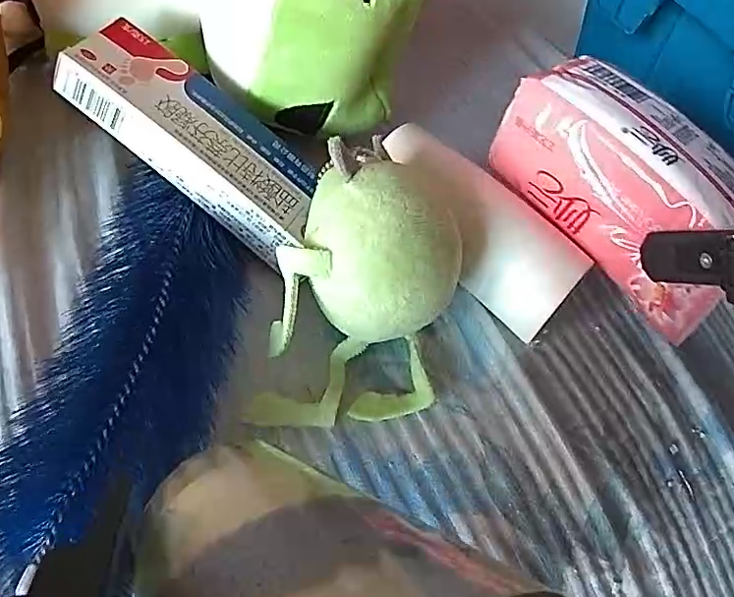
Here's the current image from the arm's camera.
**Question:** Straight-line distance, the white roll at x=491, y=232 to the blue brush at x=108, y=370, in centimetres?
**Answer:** 16.2 centimetres.

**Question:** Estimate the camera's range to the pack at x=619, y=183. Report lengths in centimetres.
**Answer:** 22.4 centimetres.

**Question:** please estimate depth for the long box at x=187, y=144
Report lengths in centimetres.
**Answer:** 22.0 centimetres.

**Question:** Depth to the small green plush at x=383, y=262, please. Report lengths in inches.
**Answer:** 7.8 inches.

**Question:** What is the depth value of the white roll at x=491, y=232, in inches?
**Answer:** 9.9 inches.

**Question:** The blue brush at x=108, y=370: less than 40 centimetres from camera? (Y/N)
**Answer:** Y.

